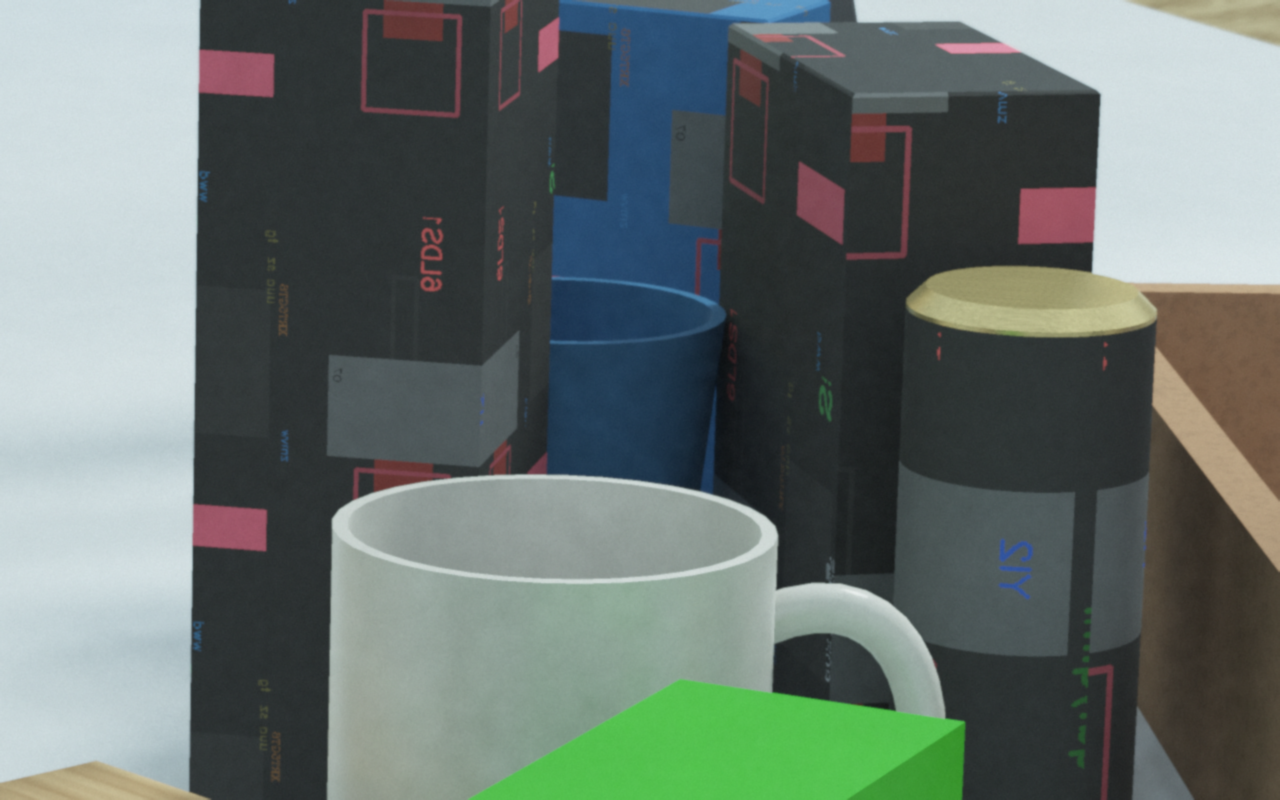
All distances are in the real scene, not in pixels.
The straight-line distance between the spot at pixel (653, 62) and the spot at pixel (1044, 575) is 0.24 m.
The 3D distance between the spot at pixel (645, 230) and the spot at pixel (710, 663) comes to 0.30 m.
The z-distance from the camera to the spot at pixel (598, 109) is 1.40 m.
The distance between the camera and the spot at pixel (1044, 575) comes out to 1.20 m.
